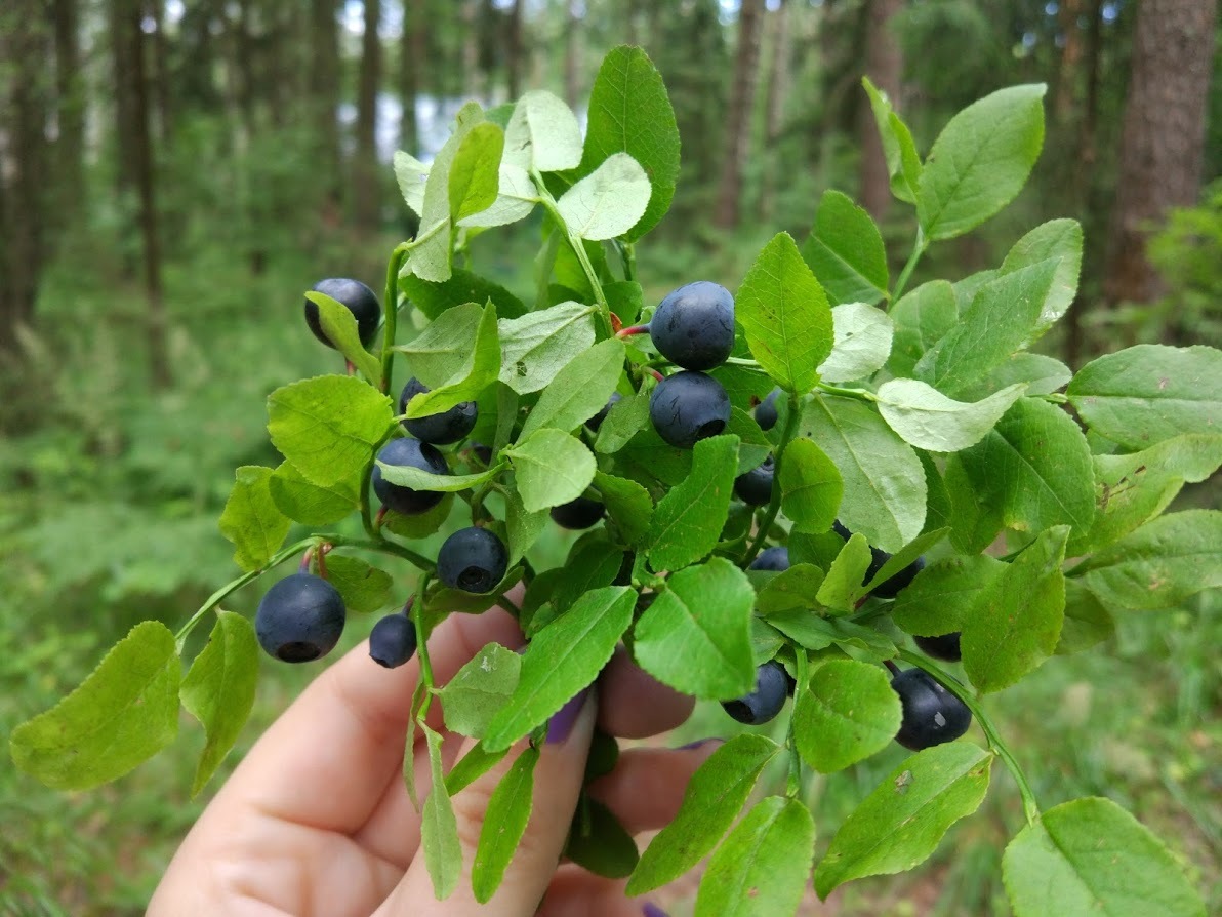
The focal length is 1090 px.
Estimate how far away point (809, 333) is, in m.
0.106
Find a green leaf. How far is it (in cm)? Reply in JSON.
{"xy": [634, 126], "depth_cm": 13.0}
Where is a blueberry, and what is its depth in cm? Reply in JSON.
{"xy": [299, 619], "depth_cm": 12.5}
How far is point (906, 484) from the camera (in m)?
0.109
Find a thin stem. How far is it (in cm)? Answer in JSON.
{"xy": [985, 726], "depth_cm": 11.4}
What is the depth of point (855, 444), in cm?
11.3
